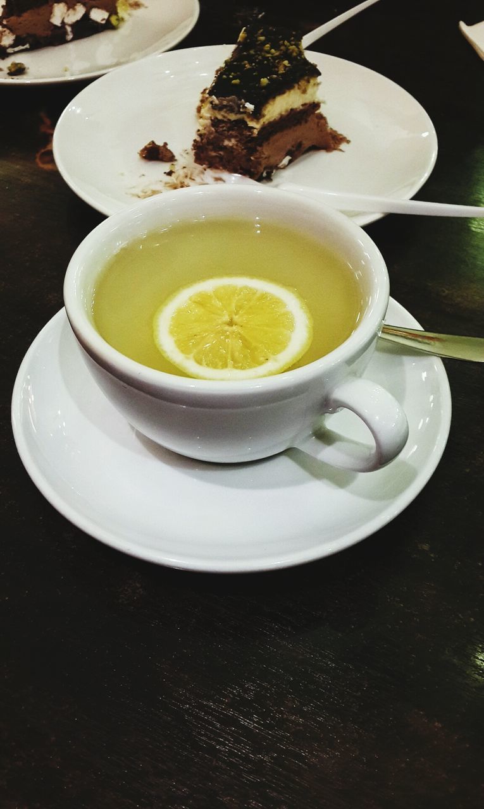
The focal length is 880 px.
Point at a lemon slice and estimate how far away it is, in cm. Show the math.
Position in the image: (232, 328)
Opposite edges: (154, 331), (312, 326)
Span in the image = √((312 - 154)² + (331 - 326)²) = 158 px
Actual span ≈ 5.4 cm
Depth = focal length · actual span / span in the image = 880 · 5.4 / 158 = 30.1 cm
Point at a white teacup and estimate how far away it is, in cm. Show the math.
Position in the image: (258, 399)
Opposite edges: (74, 256), (406, 435)
Span in the image = √((406 - 74)² + (435 - 256)²) = 377 px
Actual span ≈ 11.4 cm
Depth = focal length · actual span / span in the image = 880 · 11.4 / 377 = 26.6 cm
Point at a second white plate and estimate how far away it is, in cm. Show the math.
Position in the image: (173, 120)
Opposite edges: (57, 126), (435, 136)
Span in the image = √((435 - 57)² + (136 - 126)²) = 378 px
Actual span ≈ 21.0 cm
Depth = focal length · actual span / span in the image = 880 · 21.0 / 378 = 48.9 cm
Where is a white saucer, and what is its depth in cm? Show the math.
Position in the image: (203, 492)
Opposite edges: (22, 459), (426, 479)
Span in the image = √((426 - 22)² + (479 - 459)²) = 404 px
Actual span ≈ 12.8 cm
Depth = focal length · actual span / span in the image = 880 · 12.8 / 404 = 27.9 cm
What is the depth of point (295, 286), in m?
0.320
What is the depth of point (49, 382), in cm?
30.4
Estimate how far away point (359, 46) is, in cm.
60.5
